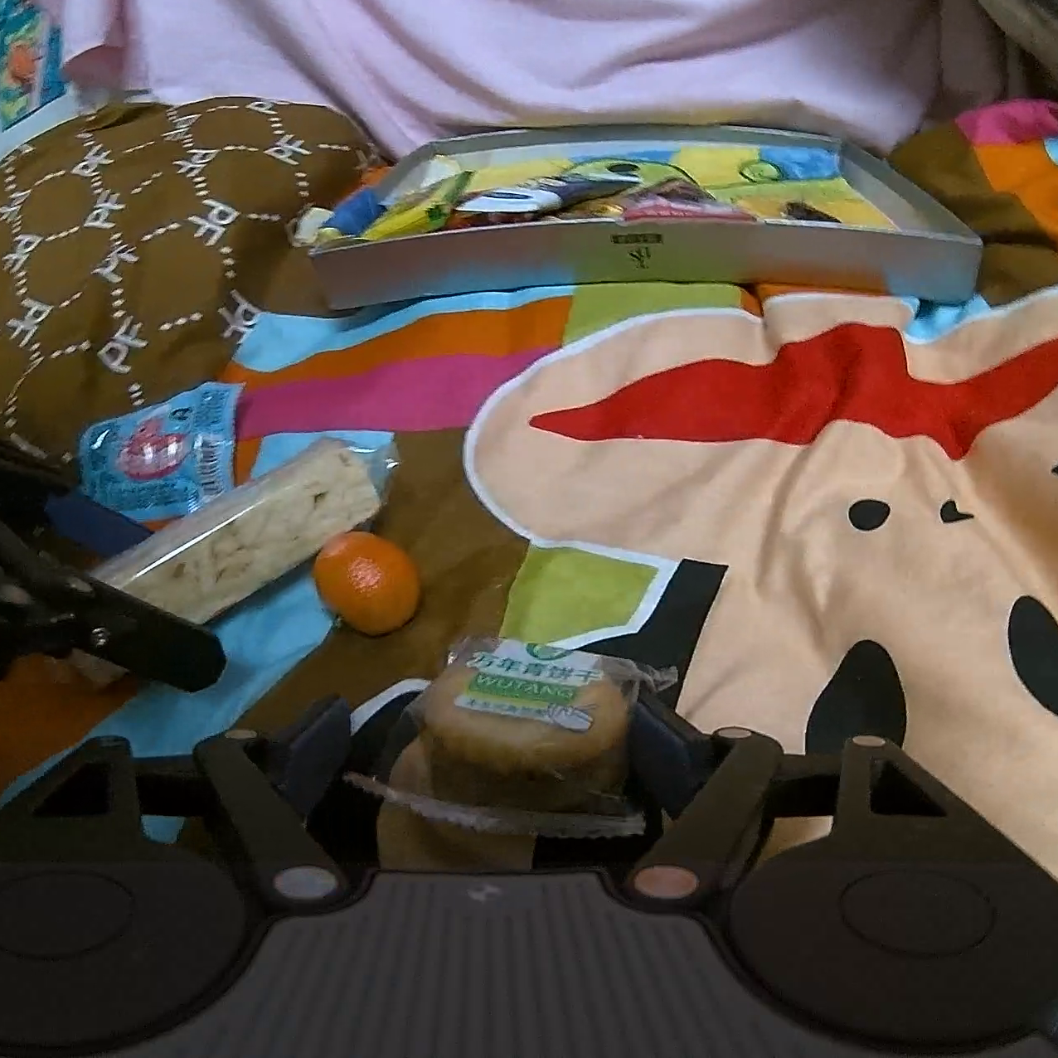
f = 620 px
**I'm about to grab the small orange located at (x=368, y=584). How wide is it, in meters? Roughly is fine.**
That'd be about 0.04 meters.

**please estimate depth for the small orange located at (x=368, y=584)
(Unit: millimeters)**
That's 190 millimeters.

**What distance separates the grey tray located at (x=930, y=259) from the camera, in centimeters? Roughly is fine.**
Somewhere near 21 centimeters.

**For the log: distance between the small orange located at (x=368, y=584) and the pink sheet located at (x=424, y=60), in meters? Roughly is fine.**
The distance is about 0.46 meters.

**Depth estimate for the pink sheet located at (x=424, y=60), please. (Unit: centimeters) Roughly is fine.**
Somewhere near 39 centimeters.

